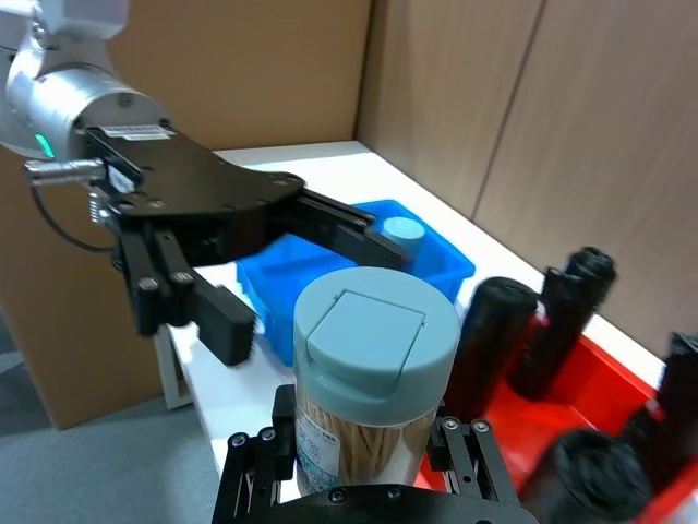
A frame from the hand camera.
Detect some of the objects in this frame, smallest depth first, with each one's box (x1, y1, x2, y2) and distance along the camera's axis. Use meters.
- black bottle: [519, 430, 652, 524]; 0.190 m
- black bottle: [444, 277, 538, 421]; 0.285 m
- black bottle: [621, 333, 698, 493]; 0.311 m
- black bottle: [508, 247, 616, 400]; 0.357 m
- red plastic bin: [417, 337, 698, 524]; 0.399 m
- blue plastic bin: [238, 200, 474, 367]; 0.528 m

